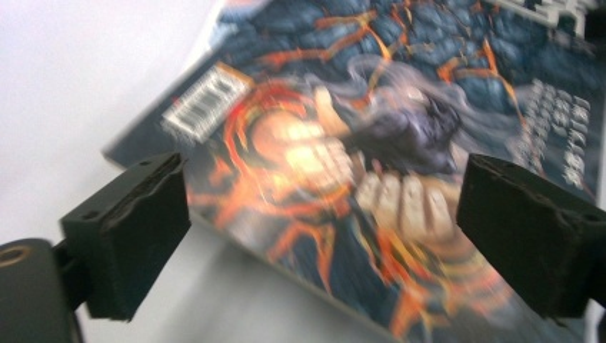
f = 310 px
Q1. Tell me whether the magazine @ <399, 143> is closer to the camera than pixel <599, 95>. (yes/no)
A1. yes

